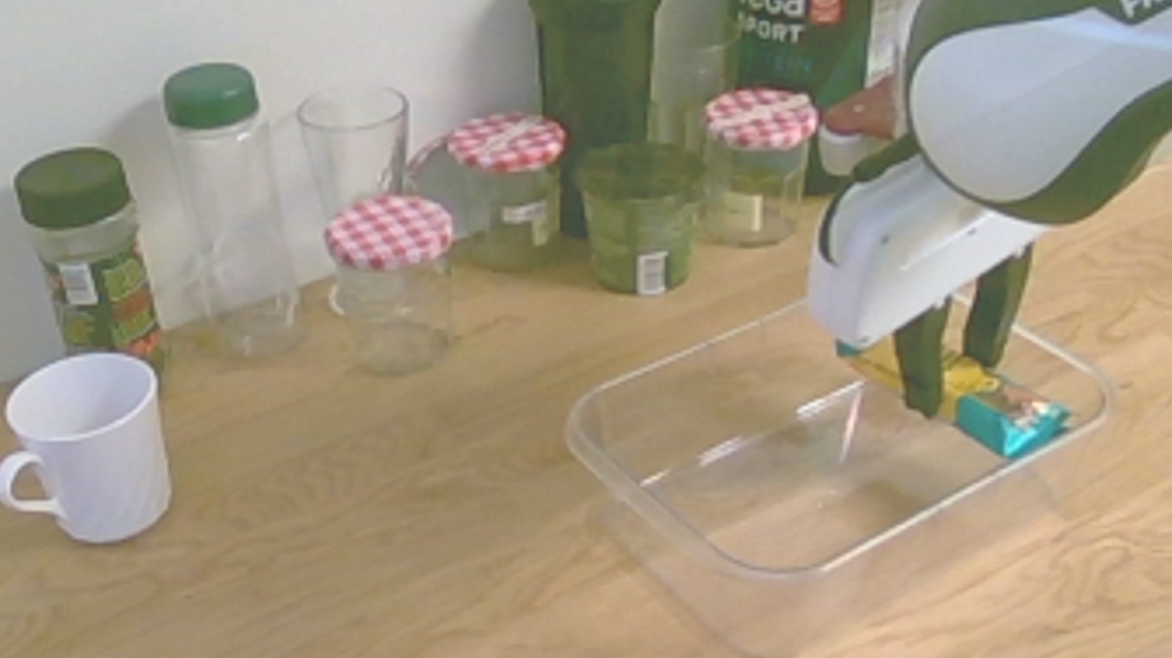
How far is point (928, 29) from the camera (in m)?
0.492
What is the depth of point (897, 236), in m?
0.624
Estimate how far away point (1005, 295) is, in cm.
72.4
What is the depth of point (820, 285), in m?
0.653
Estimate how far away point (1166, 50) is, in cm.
42.4
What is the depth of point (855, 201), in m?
0.617
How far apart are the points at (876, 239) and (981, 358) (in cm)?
18.1
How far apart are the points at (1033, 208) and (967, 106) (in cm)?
4.5
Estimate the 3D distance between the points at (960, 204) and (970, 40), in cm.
18.0
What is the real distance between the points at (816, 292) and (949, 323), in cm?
9.5
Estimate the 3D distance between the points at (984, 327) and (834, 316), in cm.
14.0
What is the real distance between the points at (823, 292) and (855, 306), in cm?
1.9
